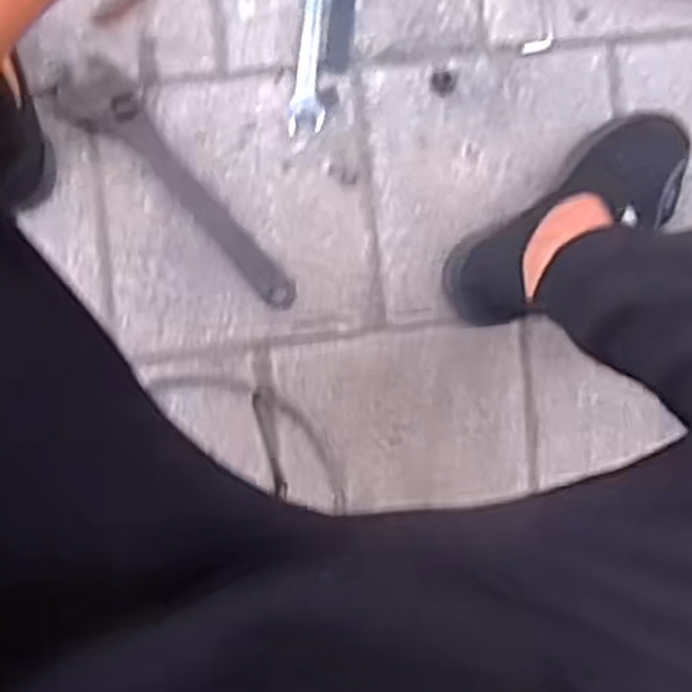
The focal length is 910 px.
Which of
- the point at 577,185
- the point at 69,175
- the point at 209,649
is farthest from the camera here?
the point at 577,185

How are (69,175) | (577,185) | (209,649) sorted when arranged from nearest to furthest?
(209,649)
(69,175)
(577,185)

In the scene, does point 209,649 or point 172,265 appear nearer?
point 209,649

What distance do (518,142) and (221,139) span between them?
28.3cm

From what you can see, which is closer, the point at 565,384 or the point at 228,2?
the point at 228,2

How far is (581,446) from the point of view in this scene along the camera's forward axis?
0.931 m

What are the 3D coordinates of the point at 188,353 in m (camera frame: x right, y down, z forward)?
(-0.147, 0.006, 0.834)

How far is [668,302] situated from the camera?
0.652 m

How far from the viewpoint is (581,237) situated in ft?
2.585

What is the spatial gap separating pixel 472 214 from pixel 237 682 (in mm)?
605

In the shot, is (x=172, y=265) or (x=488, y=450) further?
(x=488, y=450)

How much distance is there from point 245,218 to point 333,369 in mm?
167

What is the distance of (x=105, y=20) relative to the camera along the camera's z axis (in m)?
0.759

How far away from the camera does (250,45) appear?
79.5cm

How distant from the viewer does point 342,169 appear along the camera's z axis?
0.835 metres

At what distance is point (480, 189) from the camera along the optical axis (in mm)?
868

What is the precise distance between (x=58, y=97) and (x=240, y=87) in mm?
163

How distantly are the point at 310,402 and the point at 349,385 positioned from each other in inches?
1.59

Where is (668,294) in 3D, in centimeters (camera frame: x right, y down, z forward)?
(21.8, -3.8, 65.1)

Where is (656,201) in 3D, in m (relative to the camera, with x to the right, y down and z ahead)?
(0.284, -0.138, 0.868)

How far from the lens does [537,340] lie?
2.983ft

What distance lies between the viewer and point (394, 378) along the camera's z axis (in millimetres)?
886

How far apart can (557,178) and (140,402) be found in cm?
55.6
